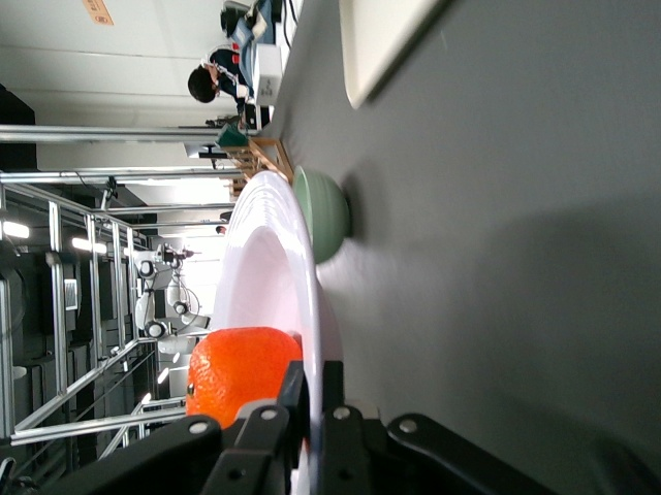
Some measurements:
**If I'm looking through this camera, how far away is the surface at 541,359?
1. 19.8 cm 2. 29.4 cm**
1.

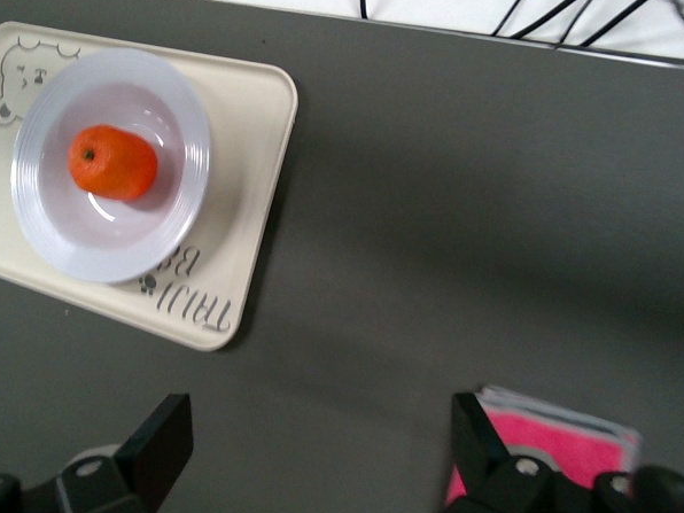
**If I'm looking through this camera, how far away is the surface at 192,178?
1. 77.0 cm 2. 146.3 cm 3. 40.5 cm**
3.

